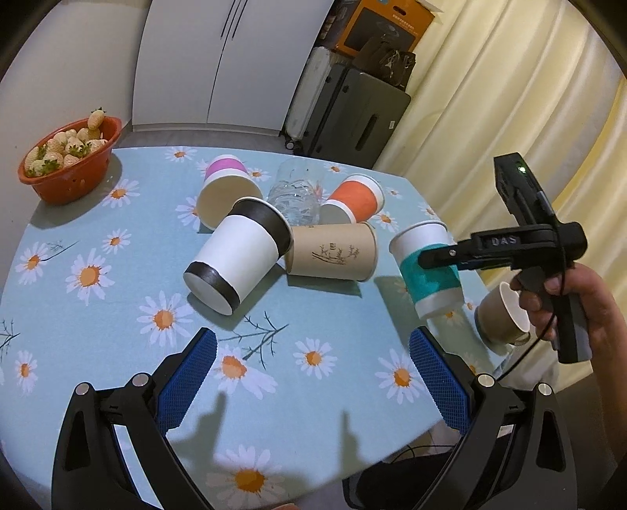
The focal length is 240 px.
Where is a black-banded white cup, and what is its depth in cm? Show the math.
Pixel: (253, 236)
Edge pixels: (211, 234), (265, 274)
Apparent size = √((265 − 211)² + (274 − 234)²) = 67 px
Physical size ≈ 5.9 cm
Distance = focal length × physical size ÷ apparent size = 240 × 5.9 ÷ 67 = 21.1 cm
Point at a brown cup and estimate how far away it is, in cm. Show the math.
Pixel: (340, 252)
Edge pixels: (288, 252), (377, 252)
Apparent size = 377 − 288 = 89 px
Physical size ≈ 9.2 cm
Distance = focal length × physical size ÷ apparent size = 240 × 9.2 ÷ 89 = 24.8 cm
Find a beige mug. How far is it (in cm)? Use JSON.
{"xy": [501, 321], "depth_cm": 28.1}
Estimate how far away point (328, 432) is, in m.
0.17
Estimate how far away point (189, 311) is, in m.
0.20
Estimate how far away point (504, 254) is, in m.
0.15
